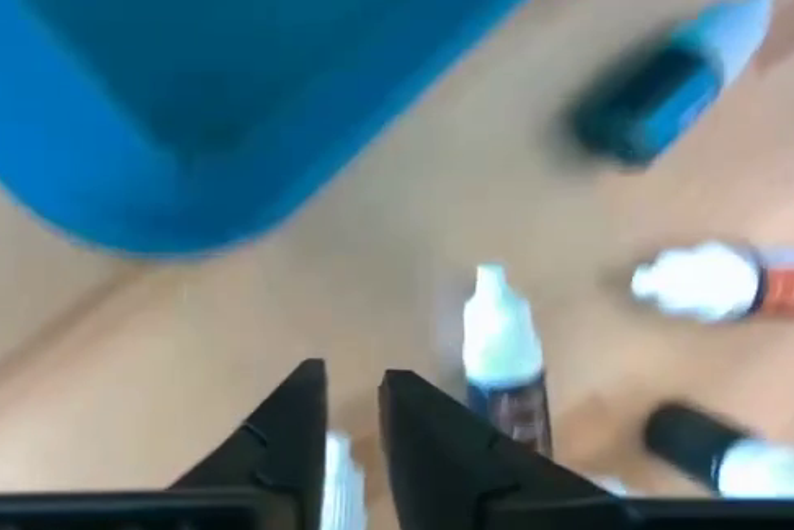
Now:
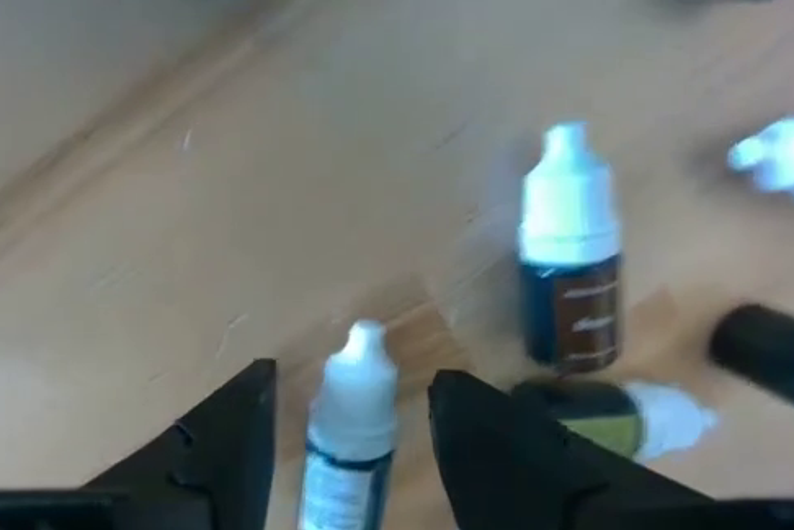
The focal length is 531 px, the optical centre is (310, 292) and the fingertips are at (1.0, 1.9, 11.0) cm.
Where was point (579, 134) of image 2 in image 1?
[500, 278]
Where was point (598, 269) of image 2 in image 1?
[527, 382]
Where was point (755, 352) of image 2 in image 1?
[678, 445]
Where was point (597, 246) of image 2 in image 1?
[524, 364]
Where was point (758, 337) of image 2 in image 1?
[679, 434]
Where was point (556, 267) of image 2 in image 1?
[492, 383]
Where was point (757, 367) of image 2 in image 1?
[681, 457]
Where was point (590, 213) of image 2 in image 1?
[516, 337]
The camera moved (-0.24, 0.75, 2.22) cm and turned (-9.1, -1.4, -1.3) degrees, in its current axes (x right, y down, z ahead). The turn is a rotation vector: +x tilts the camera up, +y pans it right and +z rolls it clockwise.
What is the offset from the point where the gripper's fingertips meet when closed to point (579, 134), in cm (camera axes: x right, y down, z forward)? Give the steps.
Same point in image 1: (500, 278)
Lens distortion: small
With the camera's turn undone = (500, 278) rotated by (9.1, 1.4, 1.3) degrees = (519, 197)
Disparity in y = 197 - 134 = 63 px
Pixels from centre = 197 - 292 = -95 px
Depth = (focal length * move down - pixels from centre * move ahead) / disparity = (531 * 0.75 - (-95) * 2.22) / 63 = (398.25 - (-210.9)) / 63 = 609.15 / 63 = 9.7 cm
Right of the camera = (x - centre x) * depth / focal length = (579 - 310) * 9.7 / 531 = 4.9 cm
Down from the camera = (y - centre y) * depth / focal length = (134 - 292) * 9.7 / 531 = -2.9 cm
Offset = (right, down, depth) - fingertips = (4.9, -2.9, 9.7) - (1.0, 1.9, 11.0) = (3.9, -4.8, -1.3) cm
Would closing now pinch that exact spot? no
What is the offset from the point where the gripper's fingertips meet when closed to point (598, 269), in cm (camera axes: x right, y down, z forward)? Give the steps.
Same point in image 1: (527, 382)
Lens distortion: small
With the camera's turn undone = (527, 382) rotated by (9.1, 1.4, 1.3) degrees = (538, 302)
Disparity in x = 538 - 598 = -60 px
Pixels from centre = 538 - 310 = 228 px
Depth = (focal length * move right - pixels from centre * move ahead) / disparity = (531 * (-0.24) - 228 * 2.22) / (-60) = (-127.44 - 506.16) / (-60) = -633.6 / (-60) = 10.6 cm
Right of the camera = (x - centre x) * depth / focal length = (598 - 310) * 10.6 / 531 = 5.7 cm
Down from the camera = (y - centre y) * depth / focal length = (269 - 292) * 10.6 / 531 = -0.5 cm
Offset = (right, down, depth) - fingertips = (5.7, -0.5, 10.6) - (1.0, 1.9, 11.0) = (4.7, -2.4, -0.4) cm
Would closing now pinch that exact spot? no
